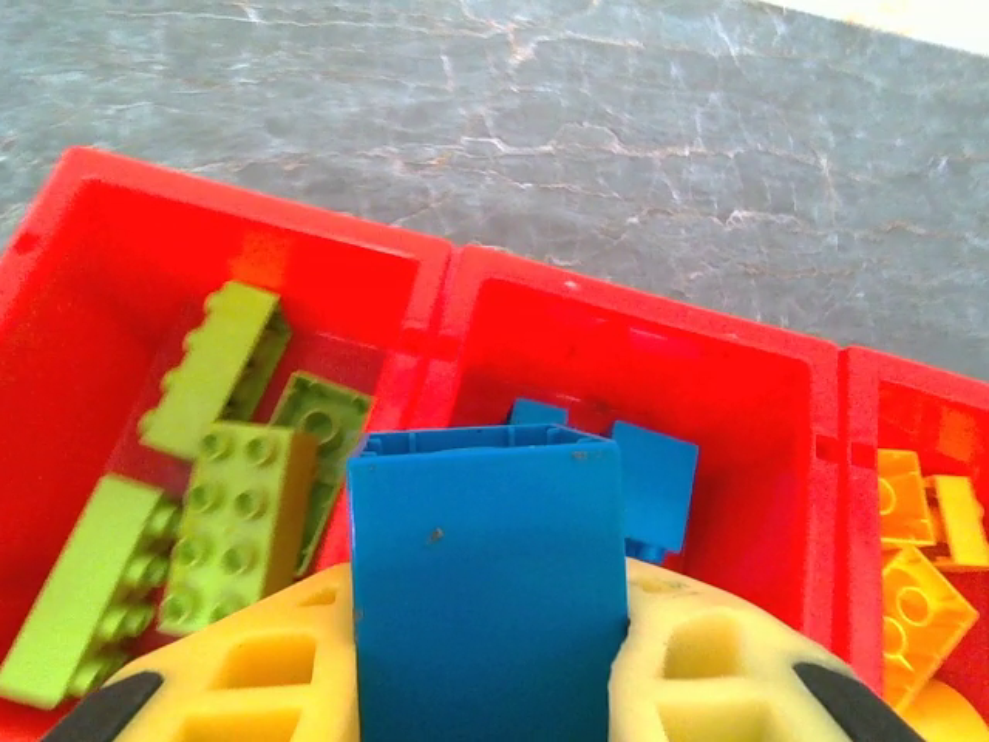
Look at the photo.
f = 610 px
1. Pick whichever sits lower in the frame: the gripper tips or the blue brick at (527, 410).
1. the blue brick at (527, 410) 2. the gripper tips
2.
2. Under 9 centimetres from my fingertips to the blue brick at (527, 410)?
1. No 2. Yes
1.
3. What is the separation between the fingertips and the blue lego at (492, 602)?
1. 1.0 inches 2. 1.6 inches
1.
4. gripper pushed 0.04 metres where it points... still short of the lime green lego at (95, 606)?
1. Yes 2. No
1.
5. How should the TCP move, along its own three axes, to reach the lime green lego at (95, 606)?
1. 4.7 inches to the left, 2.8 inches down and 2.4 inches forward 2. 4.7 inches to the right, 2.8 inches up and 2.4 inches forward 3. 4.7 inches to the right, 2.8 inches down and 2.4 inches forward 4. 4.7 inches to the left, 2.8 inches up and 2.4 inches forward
1.
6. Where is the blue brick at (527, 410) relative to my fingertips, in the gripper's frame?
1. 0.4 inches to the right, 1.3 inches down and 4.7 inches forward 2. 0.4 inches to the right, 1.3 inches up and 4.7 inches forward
1.
